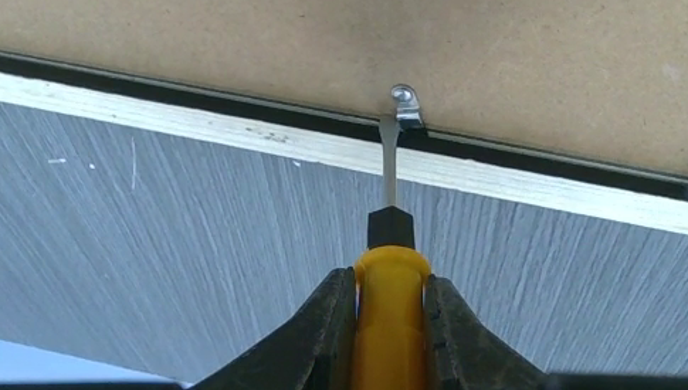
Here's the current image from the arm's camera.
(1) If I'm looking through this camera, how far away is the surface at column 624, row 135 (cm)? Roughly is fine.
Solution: I'd estimate 18 cm.
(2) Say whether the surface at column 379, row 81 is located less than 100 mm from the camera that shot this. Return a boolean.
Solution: False
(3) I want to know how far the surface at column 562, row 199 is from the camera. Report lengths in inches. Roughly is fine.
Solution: 8 in, roughly.
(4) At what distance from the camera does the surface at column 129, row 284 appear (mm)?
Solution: 368 mm or so.
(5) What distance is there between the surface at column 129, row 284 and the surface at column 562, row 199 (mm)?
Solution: Roughly 268 mm in a straight line.
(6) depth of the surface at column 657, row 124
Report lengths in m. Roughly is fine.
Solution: Somewhere near 0.17 m.
